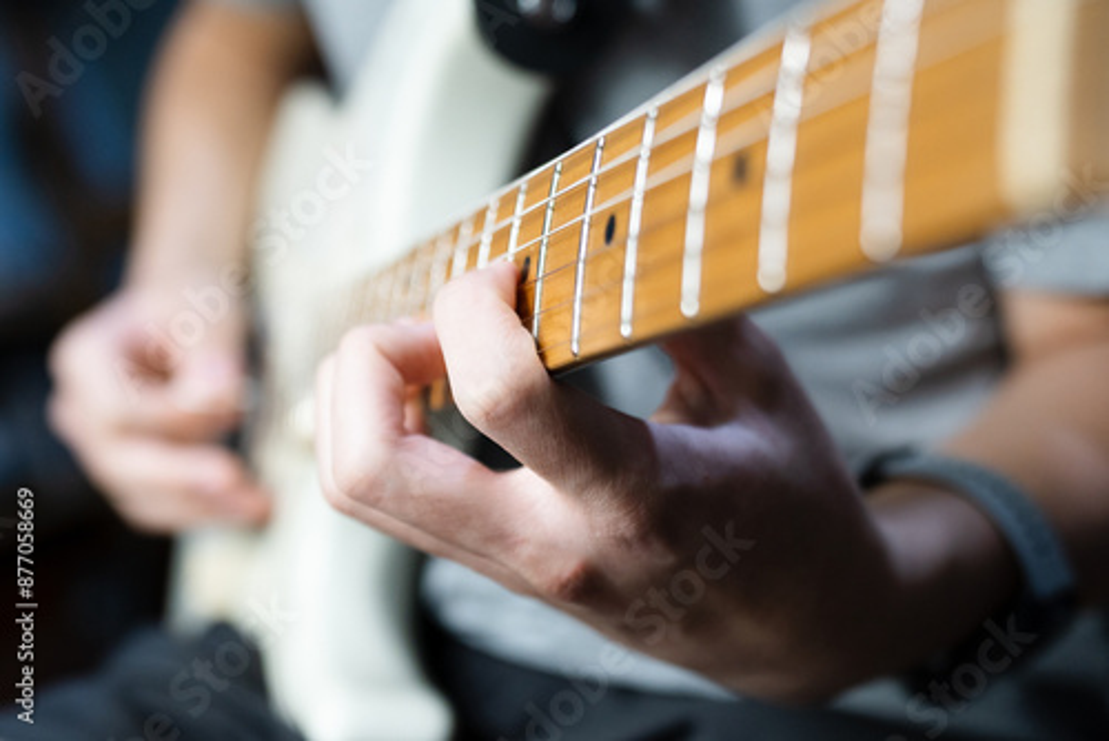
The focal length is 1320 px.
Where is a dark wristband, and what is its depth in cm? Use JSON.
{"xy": [1012, 524], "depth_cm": 36.5}
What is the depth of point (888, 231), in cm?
21.1
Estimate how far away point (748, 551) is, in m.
0.314
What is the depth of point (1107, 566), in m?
0.394
